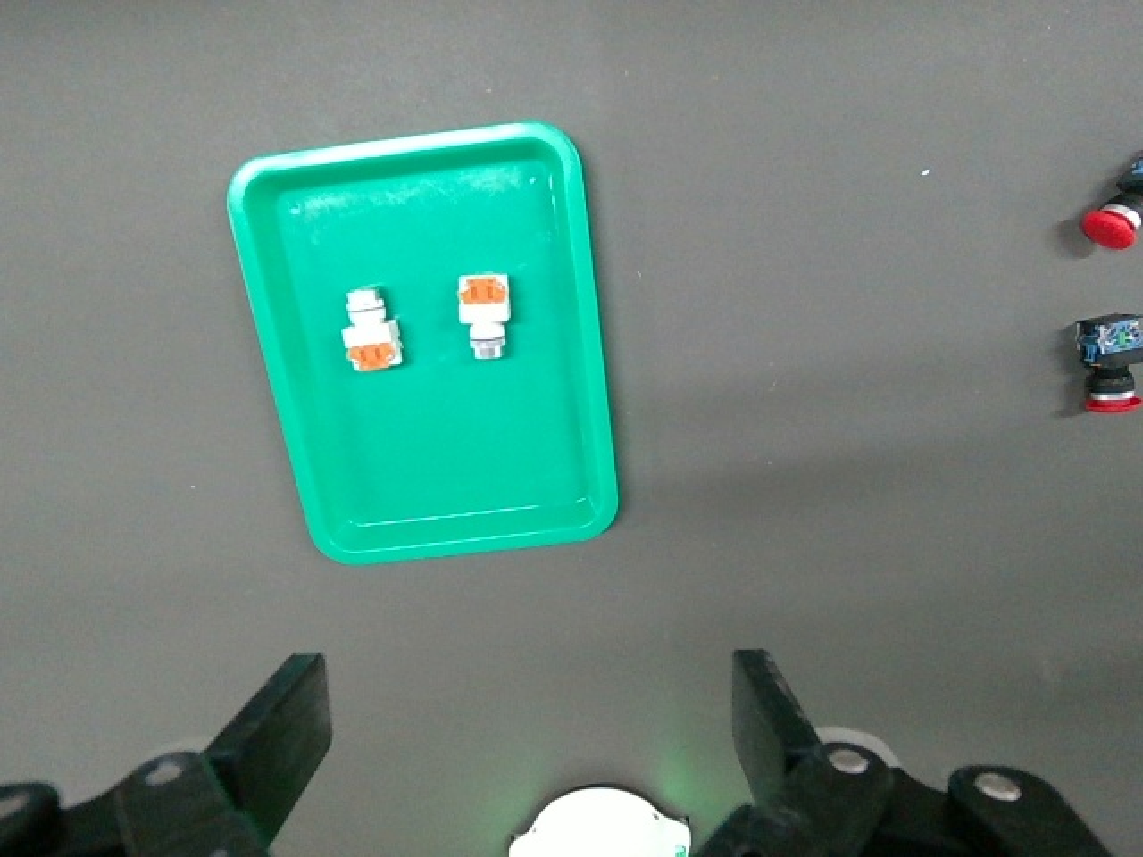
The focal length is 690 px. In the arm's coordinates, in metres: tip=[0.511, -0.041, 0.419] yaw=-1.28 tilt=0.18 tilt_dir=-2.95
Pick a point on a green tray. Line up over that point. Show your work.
Green tray: at (465, 447)
Where the gripper would land: (572, 377)
Error right in the image ≈ -0.093 m
Error up in the image ≈ -0.059 m
Image right, in the arm's axes = (cos(yaw), sin(yaw)) = (cos(-1.28), sin(-1.28)) = (0.287, -0.958)
Image up, in the arm's axes = (-sin(yaw), cos(yaw)) = (0.958, 0.287)
Move = error right × image right + error up × image up = -0.093 × (0.287, -0.958) + (-0.059) × (0.958, 0.287) = (-0.083, 0.072) m
Target = tip + move = (0.511, -0.041) + (-0.083, 0.072) = (0.428, 0.031) m
Length of the move = √((-0.083)² + 0.072²) = 0.110 m
Lined up to begin with (within 0.02 m)? 0.110 ≥ 0.02, so no
